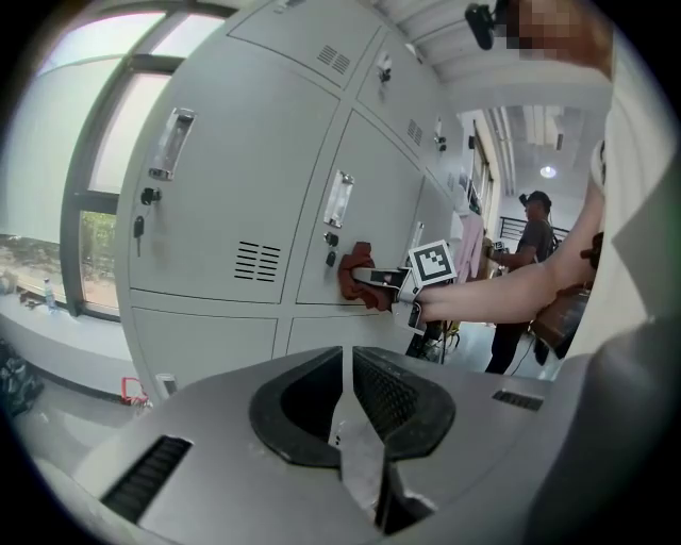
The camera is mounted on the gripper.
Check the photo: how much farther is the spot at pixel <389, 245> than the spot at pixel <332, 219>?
11.0cm
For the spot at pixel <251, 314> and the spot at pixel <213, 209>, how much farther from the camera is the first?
7.2cm
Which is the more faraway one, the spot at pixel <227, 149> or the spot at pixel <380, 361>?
The spot at pixel <227, 149>
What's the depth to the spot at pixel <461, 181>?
165.1cm
